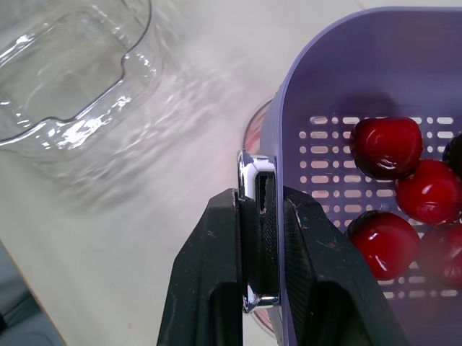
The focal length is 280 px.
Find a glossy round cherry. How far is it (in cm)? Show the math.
Location: (385, 145)
Opposite edges: (386, 118), (386, 179)
Size in pixels = 179 - 118 = 61 px
Real size ≈ 2.9 cm
Depth = focal length * real size / size in pixels = 280 * 2.9 / 61 = 13.3 cm
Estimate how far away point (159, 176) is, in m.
0.242
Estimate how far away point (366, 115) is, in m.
0.146
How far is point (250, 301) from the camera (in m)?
0.076
